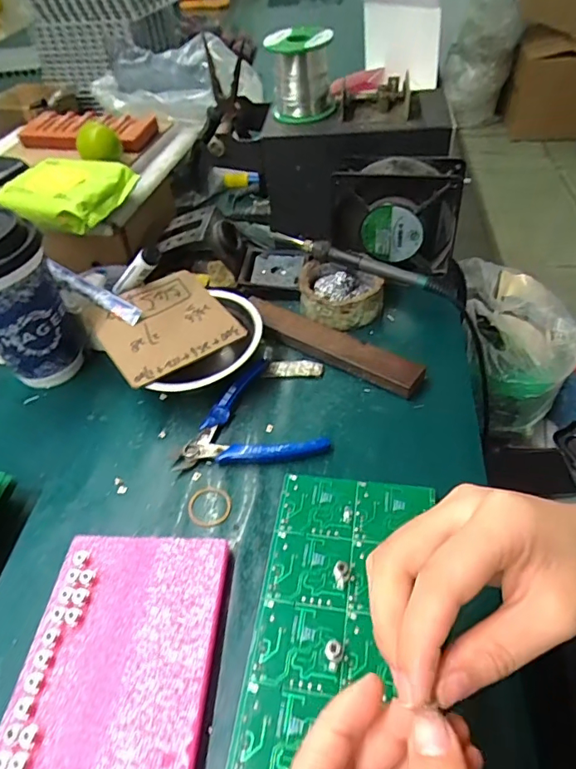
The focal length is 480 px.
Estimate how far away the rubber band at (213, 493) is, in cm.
35.7
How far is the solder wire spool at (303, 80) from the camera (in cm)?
48.3
